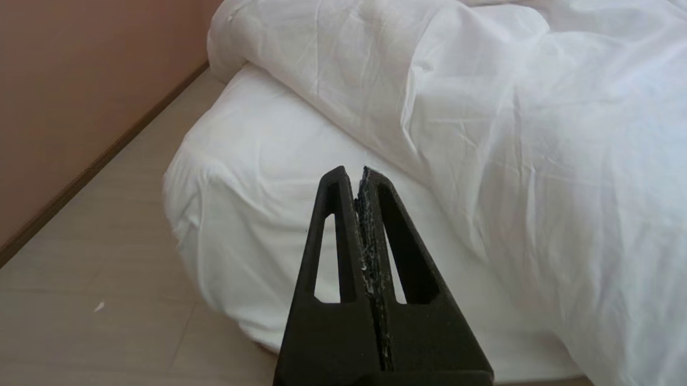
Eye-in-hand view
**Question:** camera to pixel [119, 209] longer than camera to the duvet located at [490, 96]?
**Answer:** Yes

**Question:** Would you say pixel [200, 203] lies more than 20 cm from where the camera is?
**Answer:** Yes

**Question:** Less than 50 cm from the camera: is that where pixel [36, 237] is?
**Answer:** No

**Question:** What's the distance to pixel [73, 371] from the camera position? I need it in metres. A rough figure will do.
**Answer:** It's 0.81 m away.

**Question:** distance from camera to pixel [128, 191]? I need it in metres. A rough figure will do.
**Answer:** 1.38 m.

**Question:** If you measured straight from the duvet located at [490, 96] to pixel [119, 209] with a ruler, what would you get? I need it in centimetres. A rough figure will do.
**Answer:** Just about 125 cm.

